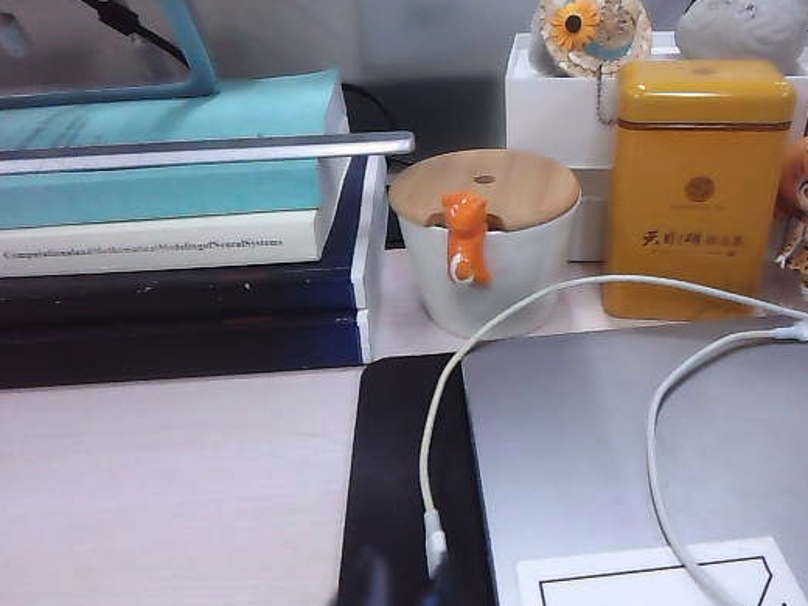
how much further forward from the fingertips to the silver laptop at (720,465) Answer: 0.150 meters
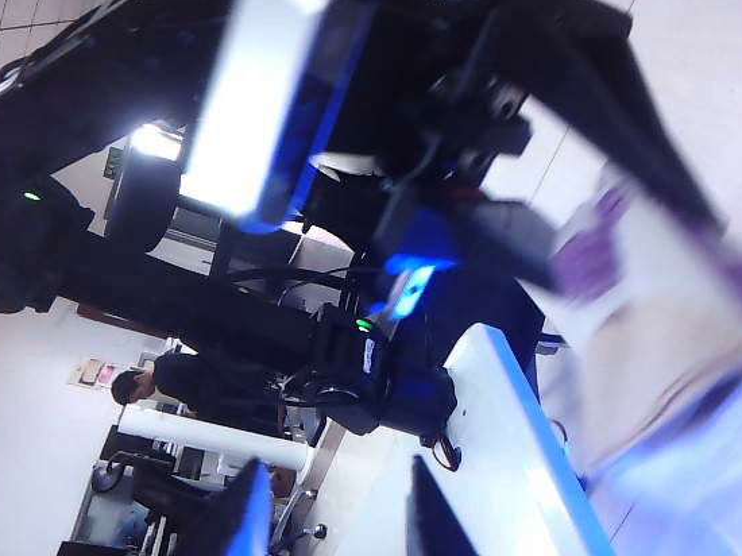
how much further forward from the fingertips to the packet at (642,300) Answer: 0.047 meters
